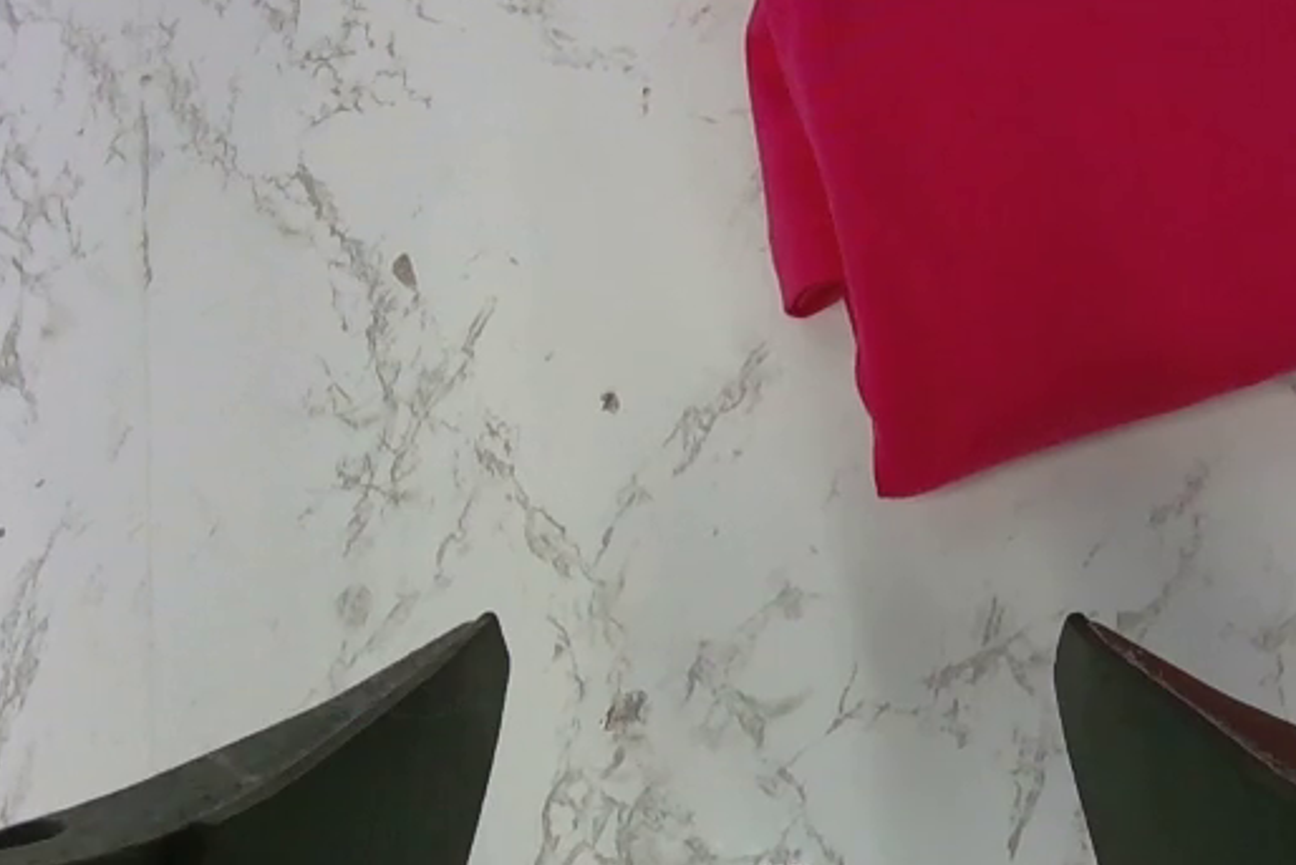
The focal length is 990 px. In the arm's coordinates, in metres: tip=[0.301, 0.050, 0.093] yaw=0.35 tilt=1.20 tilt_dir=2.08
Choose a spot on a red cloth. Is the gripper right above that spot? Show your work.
Red cloth: pixel (1138, 160)
Spot straight below the gripper: (911, 701)
Error right in the picture ~ 0.061 m
Error up in the picture ~ 0.102 m
Picture right, in the arm's axes = (cos(yaw), sin(yaw)) = (cos(0.35), sin(0.35)) = (0.939, 0.343)
Picture up, in the arm's axes = (-sin(yaw), cos(yaw)) = (-0.343, 0.939)
Move = error right * picture right + error up * picture up = 0.061 * (0.939, 0.343) + 0.102 * (-0.343, 0.939) = (0.022, 0.117) m
New position = tip + move = (0.301, 0.050) + (0.022, 0.117) = (0.323, 0.167) m
Length of the move = sqrt(0.022**2 + 0.117**2) = 0.119 m
Lined up (within 0.02 m)? 0.119 >= 0.02, so no
